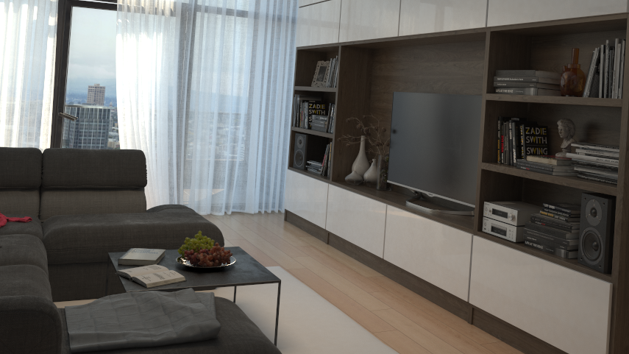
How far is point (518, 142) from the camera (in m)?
3.658
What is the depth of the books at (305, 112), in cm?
635.0
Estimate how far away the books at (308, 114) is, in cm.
626.9
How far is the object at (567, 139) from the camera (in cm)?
346.3
